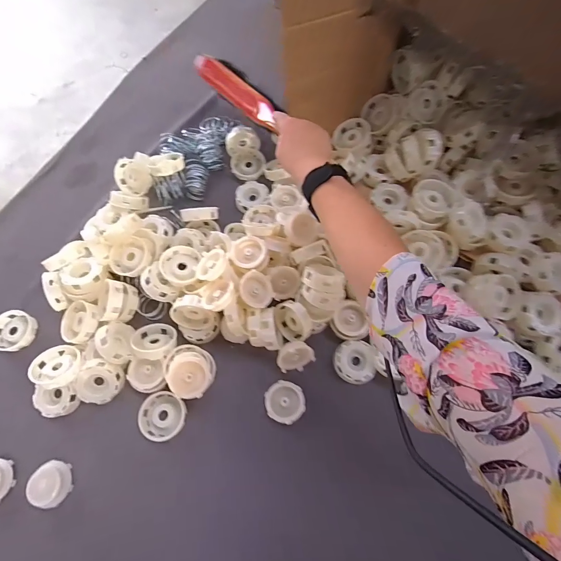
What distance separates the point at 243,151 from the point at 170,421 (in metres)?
0.465

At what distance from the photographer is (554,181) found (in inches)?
16.61

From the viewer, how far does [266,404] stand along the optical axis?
434 mm

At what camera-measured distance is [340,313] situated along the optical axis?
0.453m

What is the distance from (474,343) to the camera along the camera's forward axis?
21.7cm

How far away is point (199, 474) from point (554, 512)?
48.3 centimetres

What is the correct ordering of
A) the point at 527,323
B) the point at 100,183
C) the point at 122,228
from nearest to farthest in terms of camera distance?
the point at 527,323 → the point at 122,228 → the point at 100,183

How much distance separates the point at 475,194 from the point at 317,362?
32.8 centimetres

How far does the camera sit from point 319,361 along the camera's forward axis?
484 millimetres

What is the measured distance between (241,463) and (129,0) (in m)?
2.251

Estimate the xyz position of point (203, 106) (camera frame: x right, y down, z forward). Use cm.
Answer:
(-15.6, -35.4, 63.8)

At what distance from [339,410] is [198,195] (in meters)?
0.426

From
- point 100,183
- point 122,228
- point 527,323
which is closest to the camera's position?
point 527,323

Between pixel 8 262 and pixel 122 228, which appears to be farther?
pixel 8 262

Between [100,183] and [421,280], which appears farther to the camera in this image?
[100,183]

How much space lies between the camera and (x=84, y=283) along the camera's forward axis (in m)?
0.459

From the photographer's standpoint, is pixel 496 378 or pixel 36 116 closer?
pixel 496 378

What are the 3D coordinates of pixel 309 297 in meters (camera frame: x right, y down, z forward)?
(0.040, 0.024, 0.438)

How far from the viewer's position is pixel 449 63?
0.449 m

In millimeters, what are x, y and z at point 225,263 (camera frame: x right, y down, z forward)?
(-77, -24, 438)

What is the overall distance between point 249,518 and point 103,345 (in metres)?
0.342

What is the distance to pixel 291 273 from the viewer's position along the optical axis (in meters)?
0.467

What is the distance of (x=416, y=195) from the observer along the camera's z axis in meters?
0.459
